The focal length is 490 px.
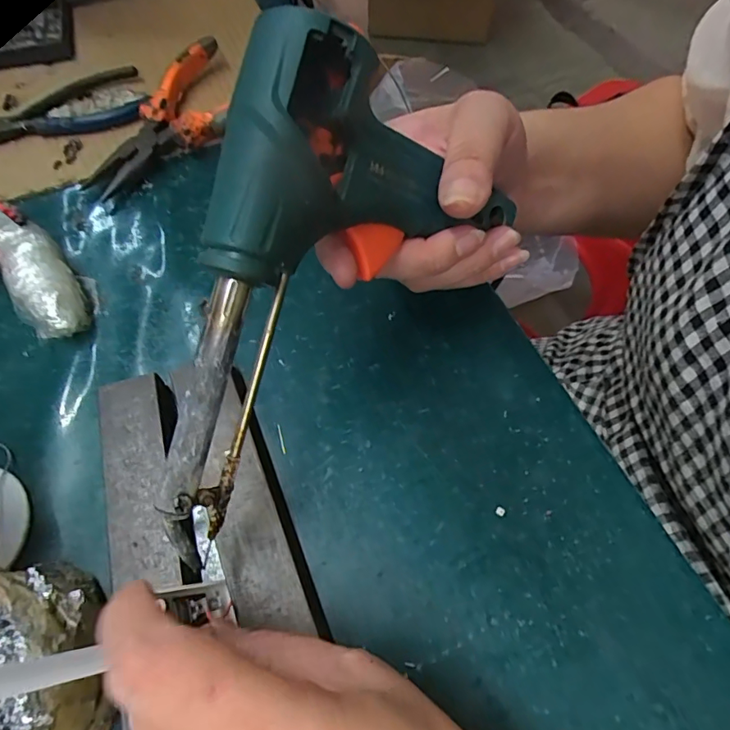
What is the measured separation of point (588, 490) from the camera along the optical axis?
9.55 inches

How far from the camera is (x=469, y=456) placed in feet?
0.823

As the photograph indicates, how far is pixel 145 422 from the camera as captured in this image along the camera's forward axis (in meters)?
0.241

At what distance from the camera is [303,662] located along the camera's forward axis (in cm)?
16.1

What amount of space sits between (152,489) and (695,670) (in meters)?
0.248

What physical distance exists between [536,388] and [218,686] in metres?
0.207

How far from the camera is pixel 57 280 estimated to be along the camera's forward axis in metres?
0.273

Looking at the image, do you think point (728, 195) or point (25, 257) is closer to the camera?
point (728, 195)

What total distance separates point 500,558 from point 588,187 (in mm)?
222

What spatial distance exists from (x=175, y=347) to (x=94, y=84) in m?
0.226

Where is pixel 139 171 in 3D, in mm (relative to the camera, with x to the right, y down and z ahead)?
(-149, -127, 326)

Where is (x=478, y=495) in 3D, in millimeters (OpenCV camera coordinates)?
(55, 64, 242)

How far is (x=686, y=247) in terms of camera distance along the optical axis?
22.1cm

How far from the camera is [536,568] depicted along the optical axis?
0.227 m

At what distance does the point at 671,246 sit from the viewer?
0.234m

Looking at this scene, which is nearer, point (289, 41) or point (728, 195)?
point (289, 41)

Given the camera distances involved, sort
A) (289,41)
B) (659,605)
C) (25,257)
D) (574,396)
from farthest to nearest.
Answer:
(574,396) → (25,257) → (659,605) → (289,41)

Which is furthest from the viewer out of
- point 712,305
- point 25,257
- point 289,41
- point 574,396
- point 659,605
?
point 574,396

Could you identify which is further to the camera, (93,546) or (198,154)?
(198,154)

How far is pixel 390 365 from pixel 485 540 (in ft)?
0.333

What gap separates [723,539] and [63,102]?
476 mm

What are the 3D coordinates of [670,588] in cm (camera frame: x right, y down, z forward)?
(13.7, 10.0, 22.1)

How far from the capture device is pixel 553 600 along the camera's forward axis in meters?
0.221
